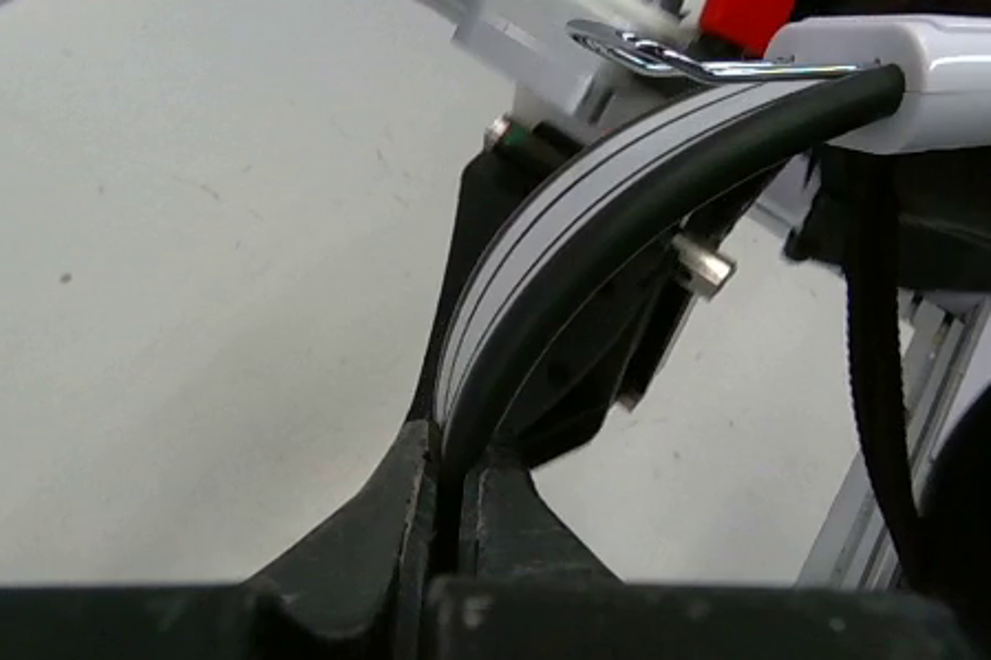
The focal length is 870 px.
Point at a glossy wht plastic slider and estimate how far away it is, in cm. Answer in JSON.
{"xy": [989, 80], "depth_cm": 10.9}
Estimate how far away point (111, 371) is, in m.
0.516
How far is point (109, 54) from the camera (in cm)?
63.9
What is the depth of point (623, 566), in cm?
52.7
